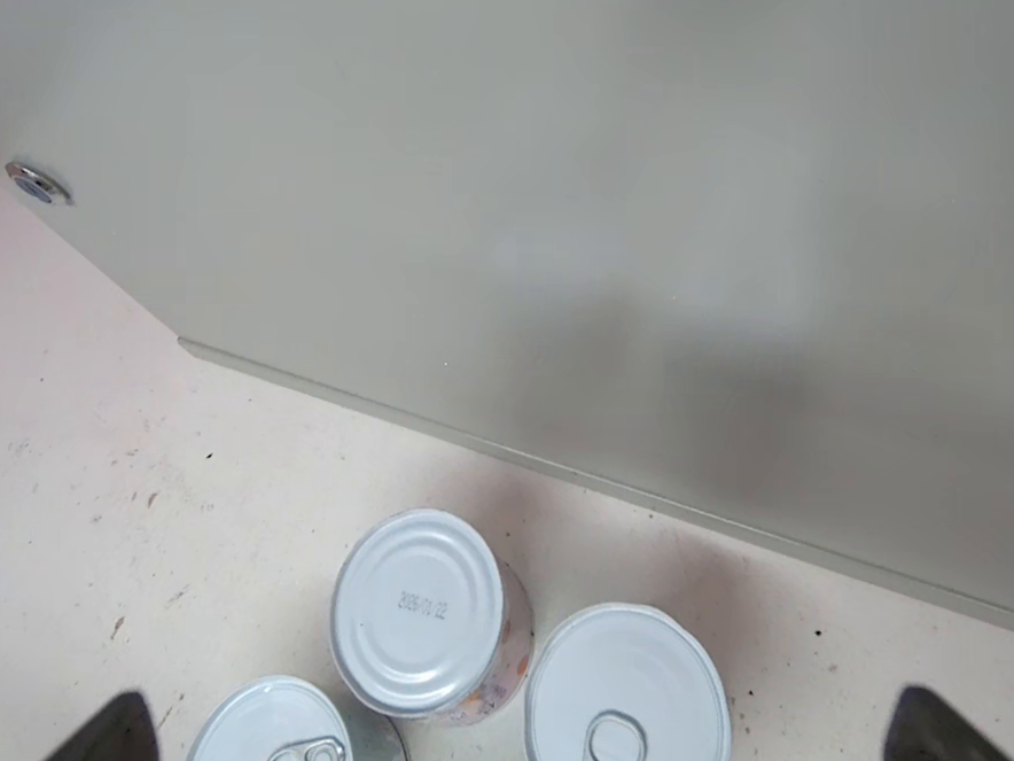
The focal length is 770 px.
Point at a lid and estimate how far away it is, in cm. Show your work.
Position in the image: (625, 708)
Endpoints: (525, 731), (729, 726)
Size in the image = √((729 − 525)² + (731 − 726)²) = 204 px
Real size ≈ 7.3 cm
Depth = focal length × real size / size in the image = 770 × 7.3 / 204 = 27.6 cm
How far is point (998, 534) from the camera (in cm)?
24.6
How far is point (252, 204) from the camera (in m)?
0.258
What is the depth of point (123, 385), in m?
0.486
